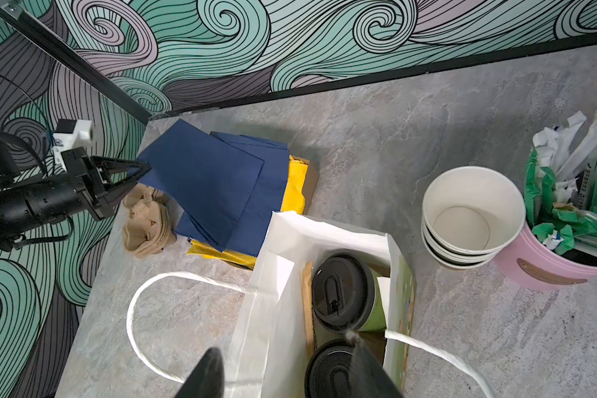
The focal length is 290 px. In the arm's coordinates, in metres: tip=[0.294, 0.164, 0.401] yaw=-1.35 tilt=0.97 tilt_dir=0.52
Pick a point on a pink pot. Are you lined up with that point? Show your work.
Pink pot: pixel (531, 265)
Where the gripper would land if lowered straight down: (389, 347)
Offset right in the picture ≈ 0.169 m
Offset up in the picture ≈ 0.076 m
Picture right, in the arm's axes = (cos(yaw), sin(yaw)) = (cos(-1.35), sin(-1.35)) = (0.219, -0.976)
Picture up, in the arm's axes = (-sin(yaw), cos(yaw)) = (0.976, 0.219)
Move = offset right × picture right + offset up × picture up = 0.169 × (0.219, -0.976) + 0.076 × (0.976, 0.219) = (0.111, -0.148) m
Goal = tip + move = (0.294, 0.164) + (0.111, -0.148) = (0.405, 0.016) m
Distance to move = √(0.111² + (-0.148)²) = 0.185 m
Lined up (within 0.02 m)? 0.185 ≥ 0.02, so no
